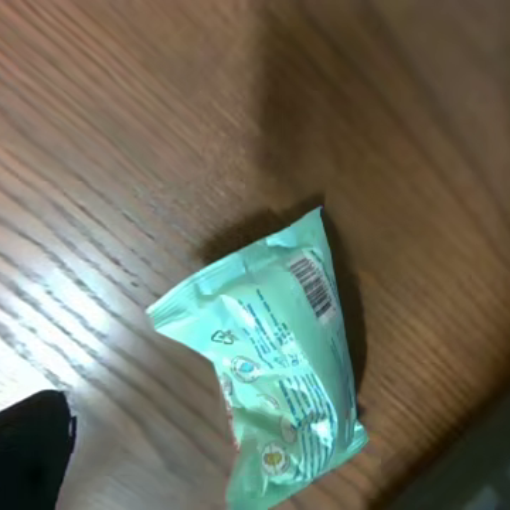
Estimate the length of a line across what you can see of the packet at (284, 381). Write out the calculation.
True size ≈ 9.9 cm
Edge pixels: (231, 254), (322, 472)
Size in pixels = sqrt((322 - 231)^2 + (472 - 254)^2) = 236 px
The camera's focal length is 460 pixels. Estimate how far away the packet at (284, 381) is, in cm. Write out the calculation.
Depth = focal length * true size / size in pixels = 460 * 9.9 / 236 = 19.3 cm
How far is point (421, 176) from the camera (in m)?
0.216
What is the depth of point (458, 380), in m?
0.245
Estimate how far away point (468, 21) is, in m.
0.203
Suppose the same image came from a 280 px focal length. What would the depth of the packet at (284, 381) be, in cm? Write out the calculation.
Depth = focal length * true size / size in pixels = 280 * 9.9 / 236 = 11.7 cm
